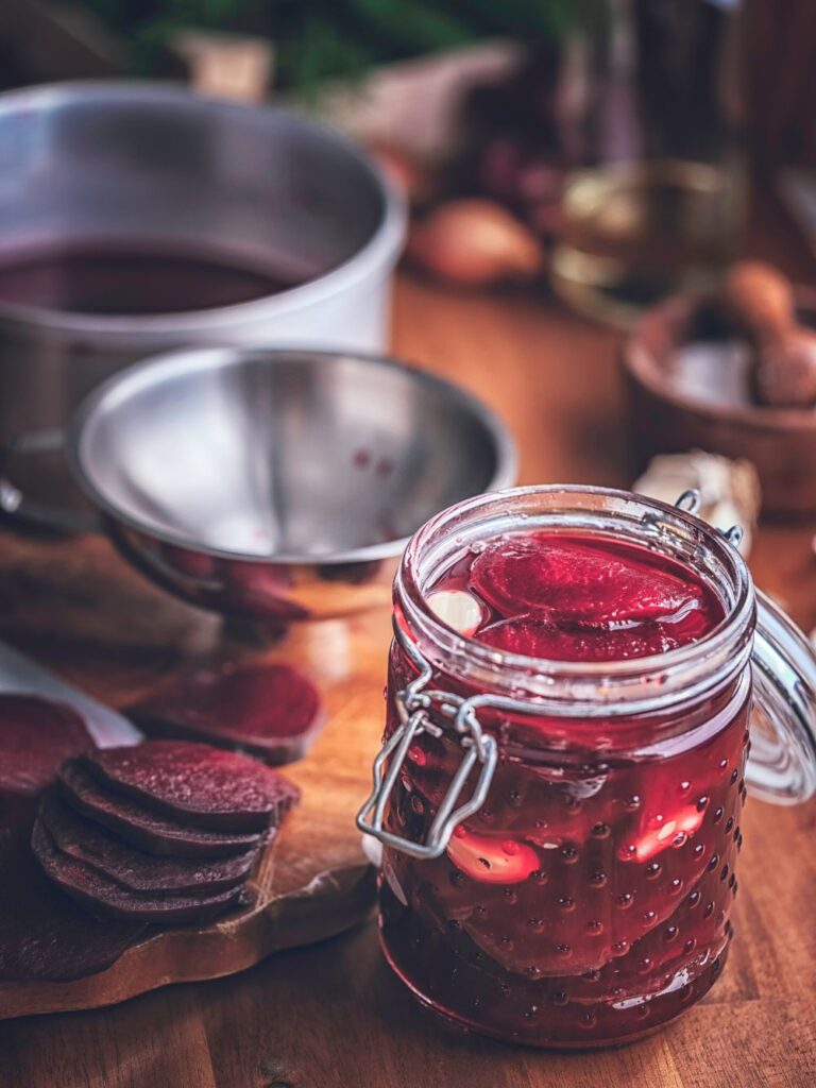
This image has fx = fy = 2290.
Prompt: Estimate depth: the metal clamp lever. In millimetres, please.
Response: 547 mm

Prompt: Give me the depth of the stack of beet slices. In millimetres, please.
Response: 612 mm

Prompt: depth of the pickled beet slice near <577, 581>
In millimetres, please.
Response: 585 mm

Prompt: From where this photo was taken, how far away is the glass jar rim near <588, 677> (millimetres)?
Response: 544 mm

